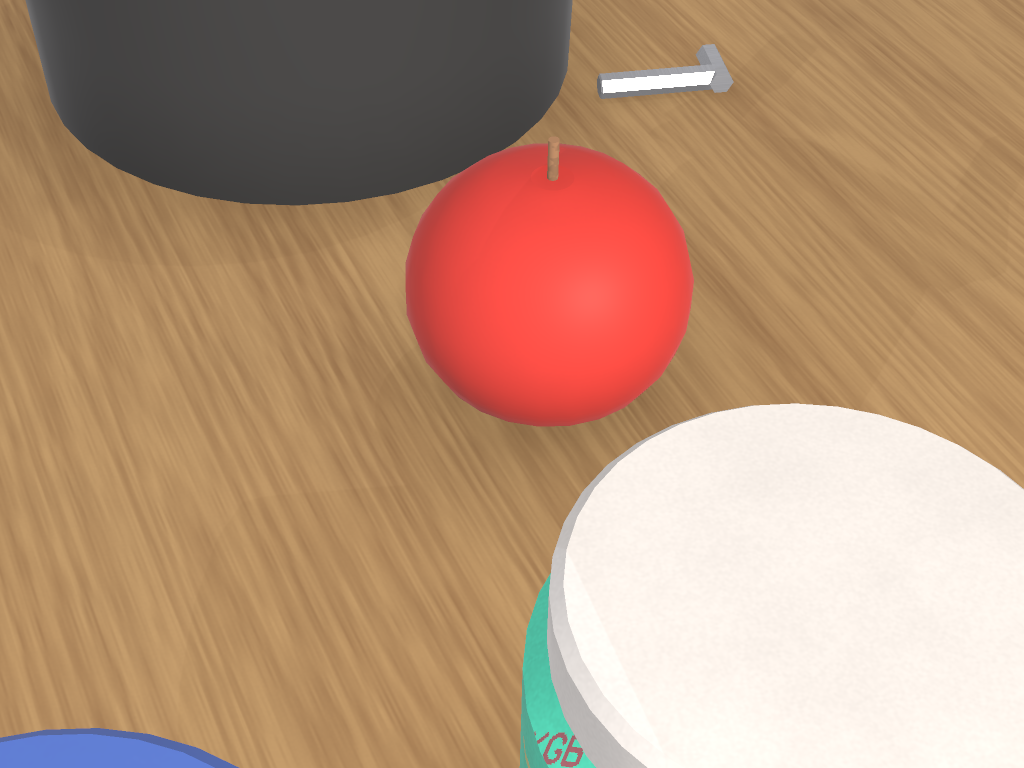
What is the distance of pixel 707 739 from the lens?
210 millimetres

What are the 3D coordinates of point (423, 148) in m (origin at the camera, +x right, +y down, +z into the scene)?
(-0.025, -0.066, 0.449)

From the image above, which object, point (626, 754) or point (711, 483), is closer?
point (626, 754)

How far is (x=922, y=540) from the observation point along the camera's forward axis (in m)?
0.235

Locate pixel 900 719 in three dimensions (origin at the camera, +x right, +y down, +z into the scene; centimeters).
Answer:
(5.2, 4.5, 21.2)

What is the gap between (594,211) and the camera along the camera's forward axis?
1.150 ft

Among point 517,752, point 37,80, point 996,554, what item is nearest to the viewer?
point 996,554

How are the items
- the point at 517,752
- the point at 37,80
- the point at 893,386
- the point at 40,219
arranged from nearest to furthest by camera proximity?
the point at 517,752 < the point at 893,386 < the point at 40,219 < the point at 37,80

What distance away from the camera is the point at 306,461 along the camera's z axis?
1.242ft

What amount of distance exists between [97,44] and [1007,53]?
0.931 feet

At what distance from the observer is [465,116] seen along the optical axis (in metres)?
0.451

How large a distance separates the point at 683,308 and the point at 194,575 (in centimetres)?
12.5

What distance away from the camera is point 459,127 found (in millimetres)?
452

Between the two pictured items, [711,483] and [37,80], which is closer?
[711,483]

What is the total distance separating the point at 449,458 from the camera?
0.380 m

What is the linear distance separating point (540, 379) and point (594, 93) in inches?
6.63

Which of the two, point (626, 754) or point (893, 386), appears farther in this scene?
point (893, 386)

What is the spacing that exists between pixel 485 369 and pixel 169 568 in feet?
0.271

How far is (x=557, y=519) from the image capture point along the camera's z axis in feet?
1.202

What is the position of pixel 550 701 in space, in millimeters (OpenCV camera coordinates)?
(6, 47, 234)

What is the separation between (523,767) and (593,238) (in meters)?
0.134

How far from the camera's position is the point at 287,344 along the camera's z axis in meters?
0.409

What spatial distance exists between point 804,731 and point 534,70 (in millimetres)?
291
